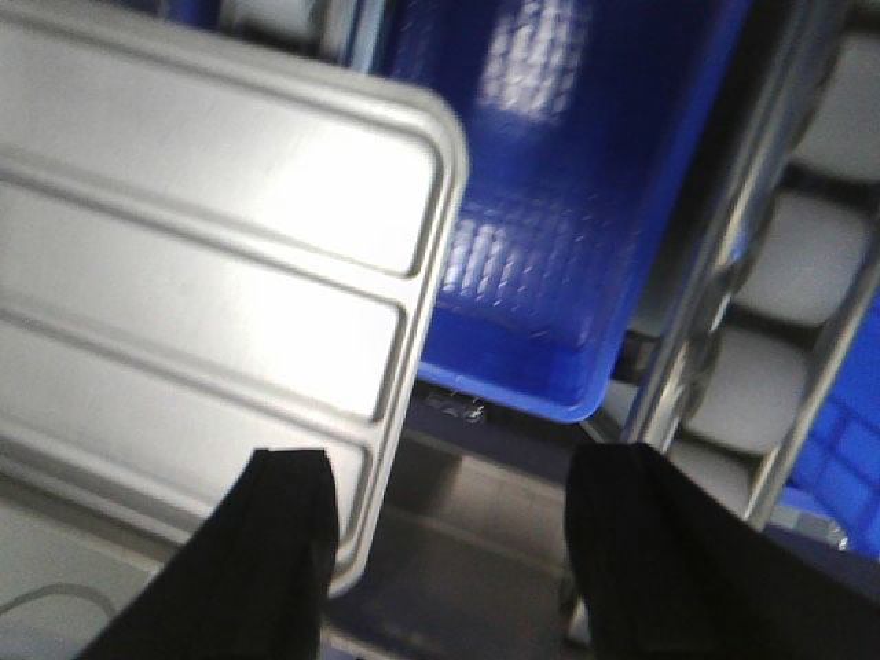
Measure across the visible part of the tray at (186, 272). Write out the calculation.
True size ≈ 15.3 cm
Edge pixels: (121, 518), (247, 44)
Size in the image = √((247 − 121)² + (518 − 44)²) = 490 px
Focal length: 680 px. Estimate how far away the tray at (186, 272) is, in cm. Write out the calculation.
Depth = focal length × true size / size in the image = 680 × 15.3 / 490 = 21.2 cm
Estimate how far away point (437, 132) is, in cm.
17.6
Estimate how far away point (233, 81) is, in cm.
18.5
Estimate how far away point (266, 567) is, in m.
0.079
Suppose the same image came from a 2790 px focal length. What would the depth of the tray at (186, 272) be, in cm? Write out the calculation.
Depth = focal length × true size / size in the image = 2790 × 15.3 / 490 = 87.1 cm
